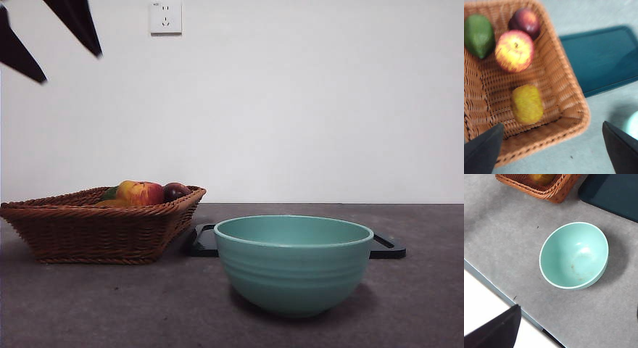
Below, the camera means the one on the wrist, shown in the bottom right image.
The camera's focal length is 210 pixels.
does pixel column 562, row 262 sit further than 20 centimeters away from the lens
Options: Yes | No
Yes
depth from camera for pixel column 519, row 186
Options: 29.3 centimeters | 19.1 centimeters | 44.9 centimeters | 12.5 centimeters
44.9 centimeters
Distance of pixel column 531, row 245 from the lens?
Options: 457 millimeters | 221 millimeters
457 millimeters
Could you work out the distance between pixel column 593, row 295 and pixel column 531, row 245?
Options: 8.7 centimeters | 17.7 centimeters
17.7 centimeters
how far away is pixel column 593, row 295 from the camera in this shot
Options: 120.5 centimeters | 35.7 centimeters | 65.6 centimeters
35.7 centimeters
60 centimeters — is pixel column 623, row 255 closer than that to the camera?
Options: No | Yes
Yes
